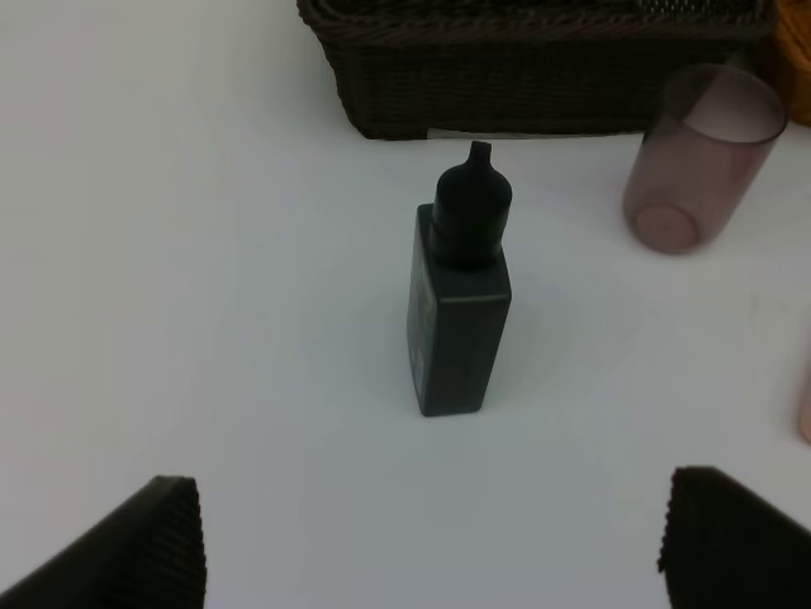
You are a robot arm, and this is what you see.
Suppose a coordinate system puts the cup at a higher x than the pump bottle at (459, 311). Toward which image side, right or left, does x increase?
Answer: right
If the arm adds an item to the right end of the row formed by the pump bottle at (459, 311) and the cup, which one does it go next to, the cup or the pump bottle at (459, 311)?
Answer: the cup
